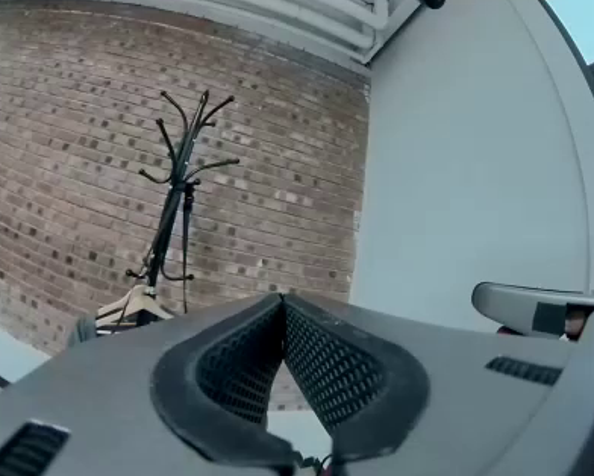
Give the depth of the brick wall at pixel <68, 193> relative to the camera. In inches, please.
31.1 inches
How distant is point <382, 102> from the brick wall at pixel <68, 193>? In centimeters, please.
186.4 centimeters
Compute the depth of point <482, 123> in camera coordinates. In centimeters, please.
69.0 centimeters
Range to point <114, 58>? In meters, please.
0.799 meters
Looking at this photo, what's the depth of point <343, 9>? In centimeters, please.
83.9 centimeters
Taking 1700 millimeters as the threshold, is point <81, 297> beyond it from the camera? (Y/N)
N
